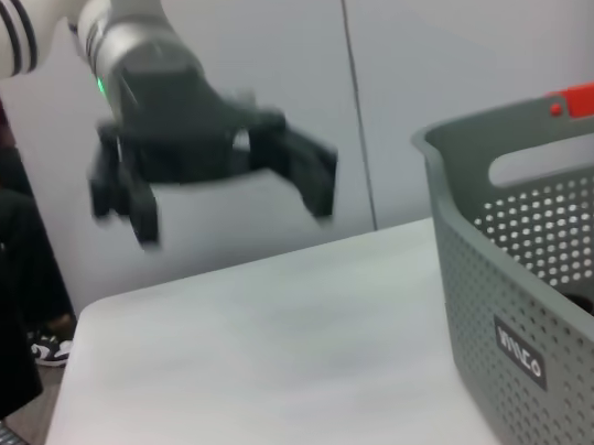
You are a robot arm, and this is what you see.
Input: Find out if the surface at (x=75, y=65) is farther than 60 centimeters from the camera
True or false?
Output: True
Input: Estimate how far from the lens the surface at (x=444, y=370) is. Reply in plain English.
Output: That's 53 centimeters.
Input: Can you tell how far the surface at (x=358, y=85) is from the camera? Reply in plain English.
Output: 80 centimeters.
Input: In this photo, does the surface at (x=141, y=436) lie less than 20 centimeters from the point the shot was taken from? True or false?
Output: False
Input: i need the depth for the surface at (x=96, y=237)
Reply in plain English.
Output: Its depth is about 82 centimeters.
